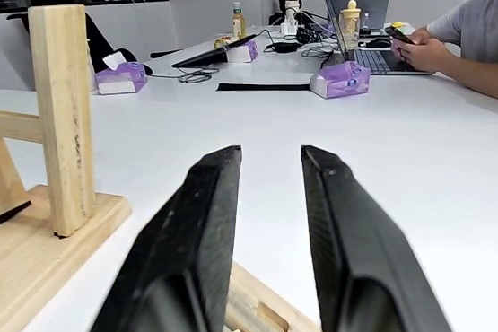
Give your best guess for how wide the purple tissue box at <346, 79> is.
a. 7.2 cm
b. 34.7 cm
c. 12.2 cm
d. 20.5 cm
a. 7.2 cm

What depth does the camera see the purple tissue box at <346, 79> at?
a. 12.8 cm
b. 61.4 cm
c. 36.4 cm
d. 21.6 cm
b. 61.4 cm

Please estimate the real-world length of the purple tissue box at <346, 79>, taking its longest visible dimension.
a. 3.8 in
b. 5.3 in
b. 5.3 in

